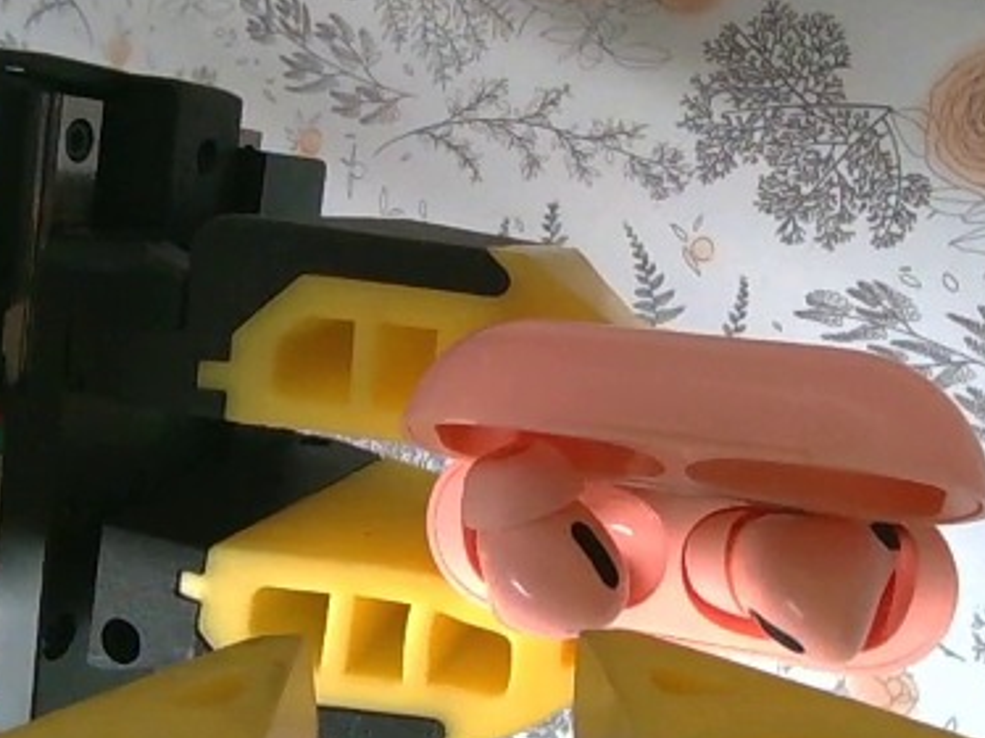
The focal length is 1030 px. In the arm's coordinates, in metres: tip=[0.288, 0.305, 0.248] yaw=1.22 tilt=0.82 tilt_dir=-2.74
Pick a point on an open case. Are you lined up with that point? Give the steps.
Open case: at (715, 433)
Going straight down, the gripper lands at: (550, 639)
Error right in the image: about 0.020 m
Error up in the image: about 0.021 m
Image right, in the arm's axes = (cos(yaw), sin(yaw)) = (cos(1.22), sin(1.22)) = (0.344, 0.939)
Image up, in the arm's axes = (-sin(yaw), cos(yaw)) = (-0.939, 0.344)
Move = error right * image right + error up * image up = 0.020 * (0.344, 0.939) + 0.021 * (-0.939, 0.344) = (-0.013, 0.026) m
Goal = tip + move = (0.288, 0.305) + (-0.013, 0.026) = (0.275, 0.331) m
Distance to move = sqrt((-0.013)^2 + 0.026^2) = 0.029 m
Lined up (within 0.02 m)? 0.029 >= 0.02, so no
